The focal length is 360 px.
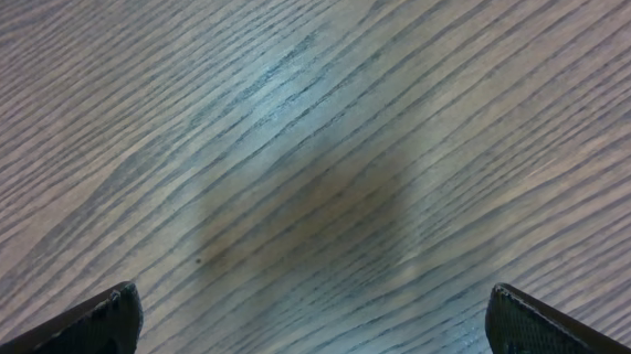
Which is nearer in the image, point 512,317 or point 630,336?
point 512,317

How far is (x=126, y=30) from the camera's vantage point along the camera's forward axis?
17.1 cm

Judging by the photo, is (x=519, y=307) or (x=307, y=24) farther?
(x=307, y=24)

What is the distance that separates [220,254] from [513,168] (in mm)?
151

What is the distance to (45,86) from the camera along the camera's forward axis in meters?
0.172

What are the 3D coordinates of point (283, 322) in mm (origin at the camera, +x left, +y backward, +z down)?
(16, -182, 74)

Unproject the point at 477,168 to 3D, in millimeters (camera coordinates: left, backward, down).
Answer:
(-80, -176, -4)

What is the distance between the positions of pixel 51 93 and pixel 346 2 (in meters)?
0.151

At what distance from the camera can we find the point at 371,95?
0.569 ft

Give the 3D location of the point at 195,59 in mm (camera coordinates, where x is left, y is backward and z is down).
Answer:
(59, -172, -57)

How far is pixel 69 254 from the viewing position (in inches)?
7.05

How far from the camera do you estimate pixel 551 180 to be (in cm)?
17.7

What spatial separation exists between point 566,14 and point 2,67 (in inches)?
10.83

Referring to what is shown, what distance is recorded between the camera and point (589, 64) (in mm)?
172

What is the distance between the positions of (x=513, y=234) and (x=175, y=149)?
0.173m

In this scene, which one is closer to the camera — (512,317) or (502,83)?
(512,317)

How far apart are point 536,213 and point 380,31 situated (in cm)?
11.8

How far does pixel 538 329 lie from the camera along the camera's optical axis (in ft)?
0.245

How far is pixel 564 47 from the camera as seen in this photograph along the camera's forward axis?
17.2 centimetres

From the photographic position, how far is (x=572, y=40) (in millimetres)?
172

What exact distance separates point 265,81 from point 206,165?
0.051 m
